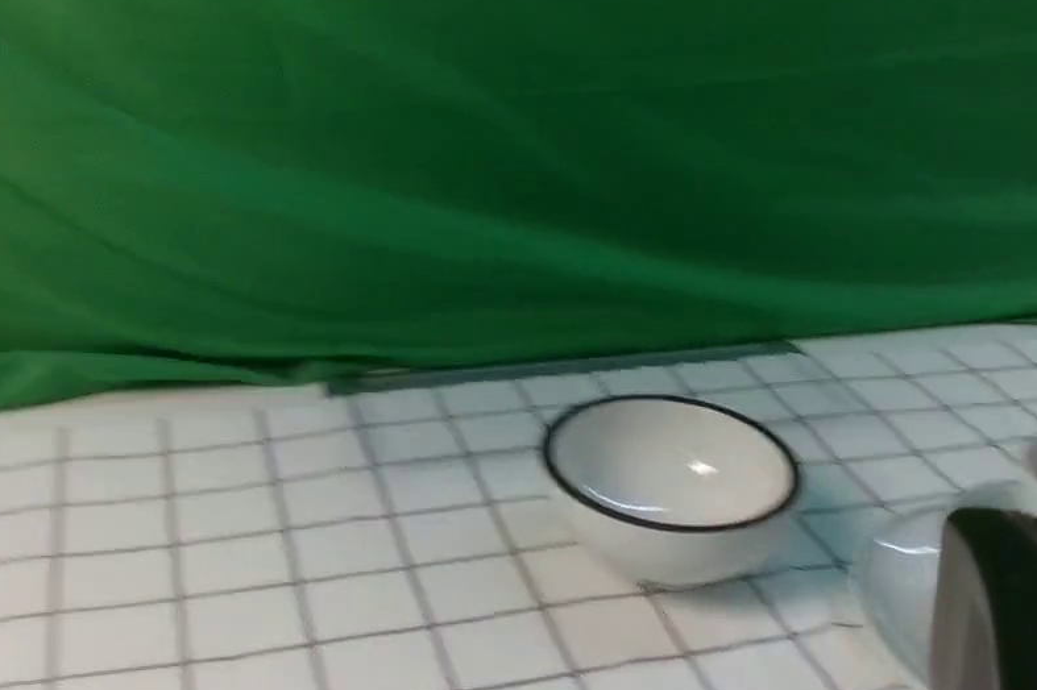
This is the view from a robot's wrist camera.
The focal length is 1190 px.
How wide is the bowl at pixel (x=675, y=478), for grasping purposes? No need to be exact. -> roughly 0.10 m
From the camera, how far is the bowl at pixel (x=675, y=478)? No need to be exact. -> roughly 0.54 m
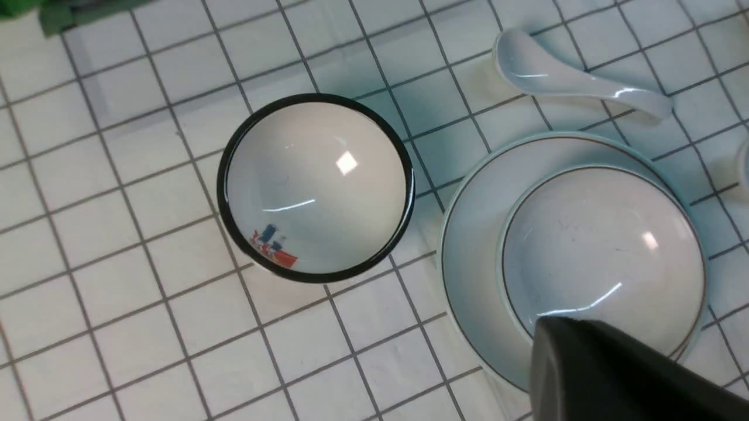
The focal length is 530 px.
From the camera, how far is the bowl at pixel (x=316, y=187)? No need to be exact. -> roughly 0.33 m
